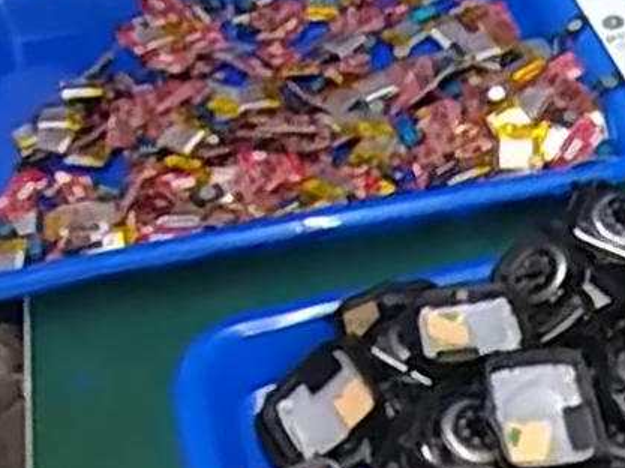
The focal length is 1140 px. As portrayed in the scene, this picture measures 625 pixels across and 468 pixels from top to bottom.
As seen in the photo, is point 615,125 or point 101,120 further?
point 101,120

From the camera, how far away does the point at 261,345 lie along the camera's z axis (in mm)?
444

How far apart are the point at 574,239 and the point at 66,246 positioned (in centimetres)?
22.4

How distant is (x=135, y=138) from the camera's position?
1.864 ft

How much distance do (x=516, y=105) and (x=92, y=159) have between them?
20.8 cm

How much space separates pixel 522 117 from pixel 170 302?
0.603ft

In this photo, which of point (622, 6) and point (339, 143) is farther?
point (622, 6)

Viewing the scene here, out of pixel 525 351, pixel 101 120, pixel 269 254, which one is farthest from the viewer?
pixel 101 120

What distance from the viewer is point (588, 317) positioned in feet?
1.378

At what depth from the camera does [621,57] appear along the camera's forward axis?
0.601 metres

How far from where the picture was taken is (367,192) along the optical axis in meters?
0.521

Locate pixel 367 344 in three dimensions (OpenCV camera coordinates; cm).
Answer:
(2.1, 4.1, 42.3)

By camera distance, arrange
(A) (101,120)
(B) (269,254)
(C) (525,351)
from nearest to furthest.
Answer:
(C) (525,351), (B) (269,254), (A) (101,120)

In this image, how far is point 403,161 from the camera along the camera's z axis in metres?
0.536

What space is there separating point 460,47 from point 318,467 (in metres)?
0.262

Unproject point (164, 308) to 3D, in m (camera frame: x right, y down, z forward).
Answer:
(-0.068, 0.034, 0.525)

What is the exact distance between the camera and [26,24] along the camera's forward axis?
2.187 ft

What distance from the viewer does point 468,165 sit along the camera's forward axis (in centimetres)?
52.5

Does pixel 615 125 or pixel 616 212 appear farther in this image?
pixel 615 125

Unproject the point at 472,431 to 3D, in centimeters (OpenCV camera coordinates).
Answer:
(5.5, 6.7, 38.8)

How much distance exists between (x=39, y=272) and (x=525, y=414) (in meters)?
0.217

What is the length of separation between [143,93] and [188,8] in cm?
7.5

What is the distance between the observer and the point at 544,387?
15.57 inches
